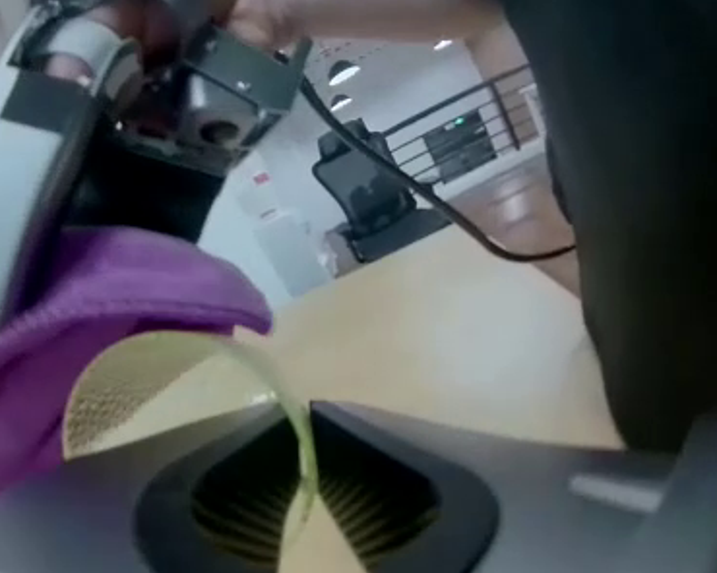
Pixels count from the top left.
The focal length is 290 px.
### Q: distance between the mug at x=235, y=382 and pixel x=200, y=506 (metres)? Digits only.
0.07

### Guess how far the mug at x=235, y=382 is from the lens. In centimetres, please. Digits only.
12

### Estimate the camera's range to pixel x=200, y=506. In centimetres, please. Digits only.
5

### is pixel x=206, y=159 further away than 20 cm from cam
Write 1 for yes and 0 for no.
0

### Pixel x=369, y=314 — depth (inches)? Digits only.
19

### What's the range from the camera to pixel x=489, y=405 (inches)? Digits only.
10

